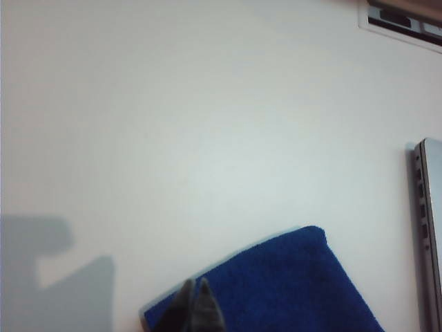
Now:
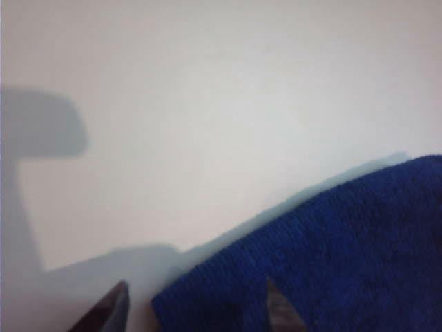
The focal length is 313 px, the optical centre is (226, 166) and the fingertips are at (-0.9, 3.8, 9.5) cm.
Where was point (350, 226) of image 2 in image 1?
[257, 269]
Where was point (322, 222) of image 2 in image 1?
[240, 267]
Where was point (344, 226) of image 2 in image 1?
[254, 269]
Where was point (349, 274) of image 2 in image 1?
[258, 298]
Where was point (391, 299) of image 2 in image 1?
[286, 314]
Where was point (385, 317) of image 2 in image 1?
[282, 324]
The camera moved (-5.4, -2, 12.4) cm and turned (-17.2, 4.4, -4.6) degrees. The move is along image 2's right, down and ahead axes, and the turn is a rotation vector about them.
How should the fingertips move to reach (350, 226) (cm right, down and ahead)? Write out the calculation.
Same point in image 1: (257, 269)
Lens distortion: small
With the camera's turn undone = (257, 269) rotated by (17.2, -4.4, 4.6) degrees = (228, 172)
Disparity in x = 228 - 350 = -122 px
Pixels from centre = 228 - 226 = 2 px
Depth = (focal length * move right - pixels from centre * move ahead) / disparity = (313 * (-5.4) - 2 * 12.4) / (-122) = (-1690.2 - 24.8) / (-122) = -1715 / (-122) = 14.1 cm
Right of the camera = (x - centre x) * depth / focal length = (350 - 226) * 14.1 / 313 = 5.6 cm
Down from the camera = (y - centre y) * depth / focal length = (226 - 166) * 14.1 / 313 = 2.7 cm
From the fingertips = (right, down, depth) - fingertips = (5.6, 2.7, 14.1) - (-0.9, 3.8, 9.5) = (6.5, -1.1, 4.6) cm
Is that point where the fingertips would close? no
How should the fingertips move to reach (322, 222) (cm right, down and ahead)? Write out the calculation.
Same point in image 1: (240, 267)
Lens distortion: small
With the camera's turn undone = (240, 267) rotated by (17.2, -4.4, 4.6) degrees = (212, 170)
Disparity in x = 212 - 322 = -110 px
Pixels from centre = 212 - 226 = -14 px
Depth = (focal length * move right - pixels from centre * move ahead) / disparity = (313 * (-5.4) - (-14) * 12.4) / (-110) = (-1690.2 - (-173.6)) / (-110) = -1516.6 / (-110) = 13.8 cm
Right of the camera = (x - centre x) * depth / focal length = (322 - 226) * 13.8 / 313 = 4.2 cm
Down from the camera = (y - centre y) * depth / focal length = (222 - 166) * 13.8 / 313 = 2.5 cm
From the fingertips = (right, down, depth) - fingertips = (4.2, 2.5, 13.8) - (-0.9, 3.8, 9.5) = (5.1, -1.3, 4.3) cm
Is that point where the fingertips would close? no
